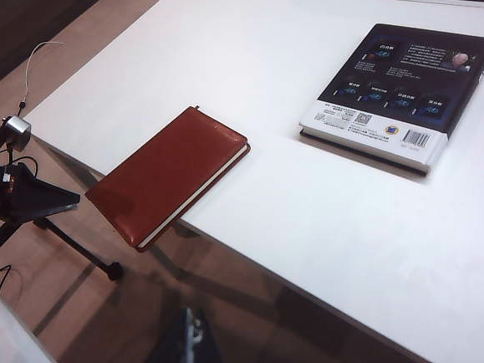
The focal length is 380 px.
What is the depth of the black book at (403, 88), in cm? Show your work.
True span ≈ 17.6 cm
Opposite edges: (341, 68), (464, 109)
Span in pixels = √((464 − 341)² + (109 − 68)²) = 130 px
Depth = focal length × true span ÷ span in pixels = 380 × 17.6 ÷ 130 = 51.4 cm
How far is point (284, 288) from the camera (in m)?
1.183
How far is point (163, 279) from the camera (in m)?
1.326
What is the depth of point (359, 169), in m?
0.491
